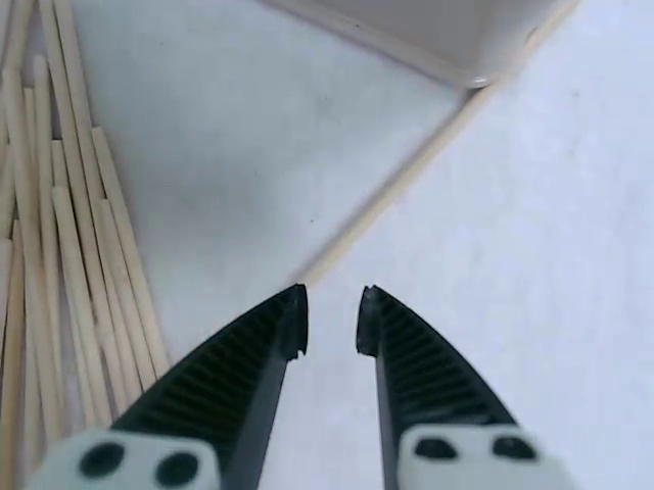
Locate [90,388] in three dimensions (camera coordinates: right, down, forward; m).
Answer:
(-0.095, 0.055, 0.178)

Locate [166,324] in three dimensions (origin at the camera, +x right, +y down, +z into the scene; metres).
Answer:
(-0.066, 0.031, 0.180)

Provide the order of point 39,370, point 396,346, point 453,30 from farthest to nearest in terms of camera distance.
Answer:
point 39,370 → point 453,30 → point 396,346

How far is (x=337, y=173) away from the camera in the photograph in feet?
0.591

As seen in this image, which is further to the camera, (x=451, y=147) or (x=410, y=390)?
(x=451, y=147)

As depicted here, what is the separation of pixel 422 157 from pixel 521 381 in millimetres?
96

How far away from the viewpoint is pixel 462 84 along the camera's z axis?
0.178 metres

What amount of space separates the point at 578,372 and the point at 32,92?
23.8 cm

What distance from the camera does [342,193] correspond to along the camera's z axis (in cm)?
18.0

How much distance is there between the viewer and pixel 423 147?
7.09 inches

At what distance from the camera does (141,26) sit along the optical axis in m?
0.179

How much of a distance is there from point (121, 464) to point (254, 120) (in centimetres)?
13.6

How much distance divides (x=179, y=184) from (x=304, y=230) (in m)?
0.051

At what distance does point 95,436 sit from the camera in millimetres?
77

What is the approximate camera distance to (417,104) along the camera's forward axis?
180 mm

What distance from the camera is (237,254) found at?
180mm

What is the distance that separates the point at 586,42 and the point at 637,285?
9.7cm

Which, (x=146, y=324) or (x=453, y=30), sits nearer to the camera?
(x=453, y=30)

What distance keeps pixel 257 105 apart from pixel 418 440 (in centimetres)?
14.1

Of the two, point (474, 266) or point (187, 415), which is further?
point (474, 266)

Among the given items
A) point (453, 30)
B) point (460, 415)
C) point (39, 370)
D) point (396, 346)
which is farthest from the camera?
point (39, 370)

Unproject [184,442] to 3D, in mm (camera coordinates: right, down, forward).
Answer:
(-25, 32, 75)

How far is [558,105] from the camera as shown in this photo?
0.180 m
